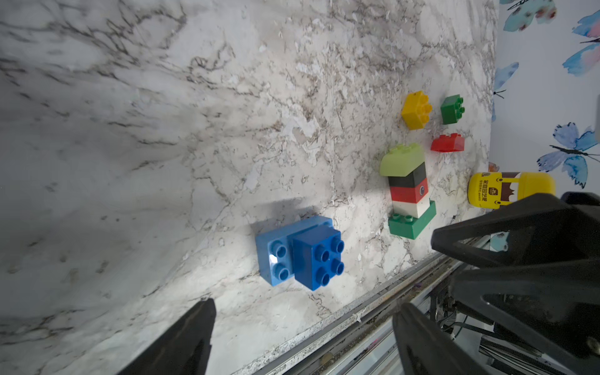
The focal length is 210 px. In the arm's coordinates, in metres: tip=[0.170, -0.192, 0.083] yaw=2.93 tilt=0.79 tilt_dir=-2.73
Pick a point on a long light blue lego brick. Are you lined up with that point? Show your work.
Long light blue lego brick: at (273, 242)
Where the gripper would land, going straight down: (237, 261)
Offset right in the picture ≈ 0.016 m
Offset up in the picture ≈ 0.015 m
Picture right, in the arm's axes = (cos(yaw), sin(yaw)) = (cos(2.93), sin(2.93)) = (-0.978, 0.210)
Picture up, in the arm's axes = (-sin(yaw), cos(yaw)) = (-0.210, -0.978)
Move = offset right × picture right + offset up × picture up = 0.016 × (-0.978, 0.210) + 0.015 × (-0.210, -0.978) = (-0.019, -0.011) m
Target = tip + move = (0.170, -0.192) + (-0.019, -0.011) = (0.151, -0.203) m
Distance to move = √((-0.019)² + (-0.011)²) = 0.022 m
Lined up (within 0.02 m)? 0.022 ≥ 0.02, so no
